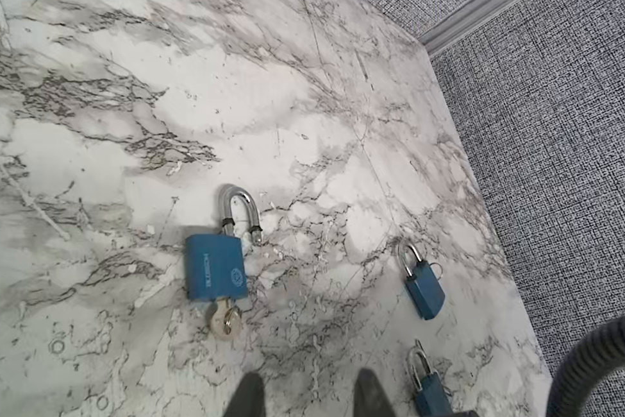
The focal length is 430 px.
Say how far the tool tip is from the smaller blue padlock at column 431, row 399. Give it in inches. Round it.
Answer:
12
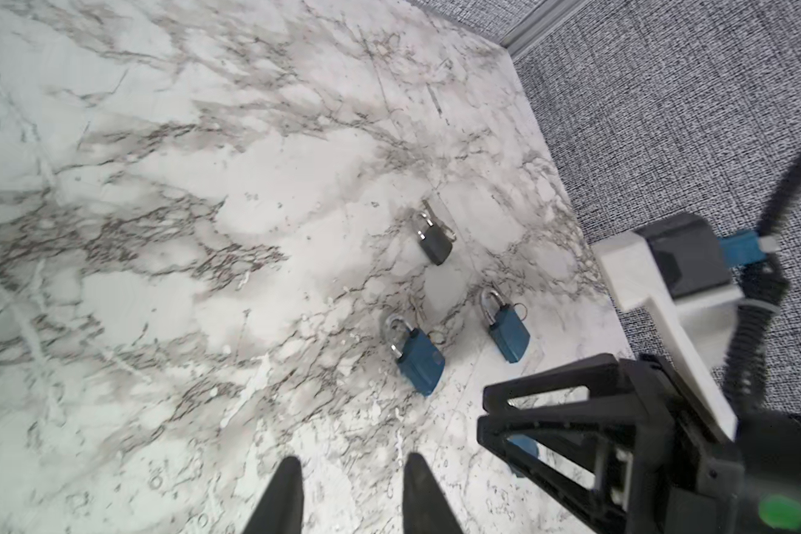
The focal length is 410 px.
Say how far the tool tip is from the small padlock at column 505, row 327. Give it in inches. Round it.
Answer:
14
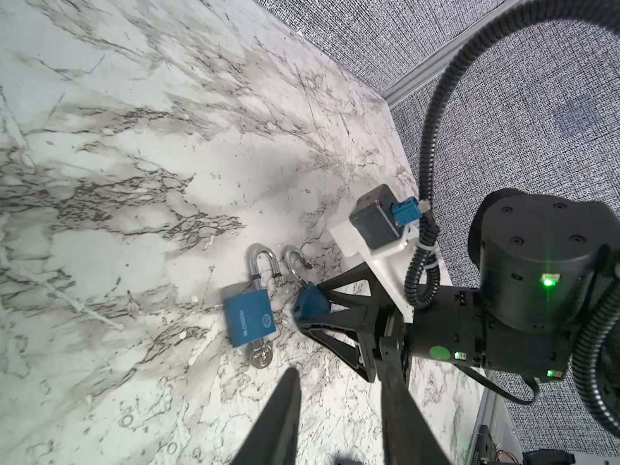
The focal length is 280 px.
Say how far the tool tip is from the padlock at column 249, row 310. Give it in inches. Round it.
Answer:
6
